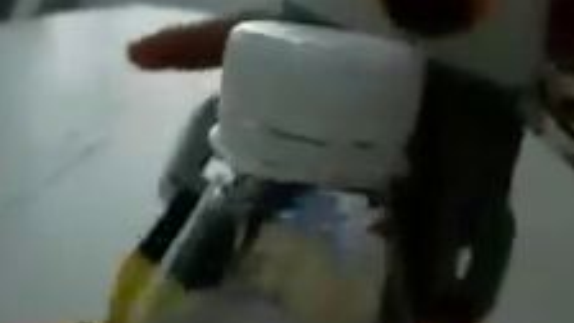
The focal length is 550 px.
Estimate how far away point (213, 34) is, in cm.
19.9
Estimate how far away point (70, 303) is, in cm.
27.4
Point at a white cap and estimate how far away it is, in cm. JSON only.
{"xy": [316, 103], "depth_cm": 7.8}
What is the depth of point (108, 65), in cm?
92.9
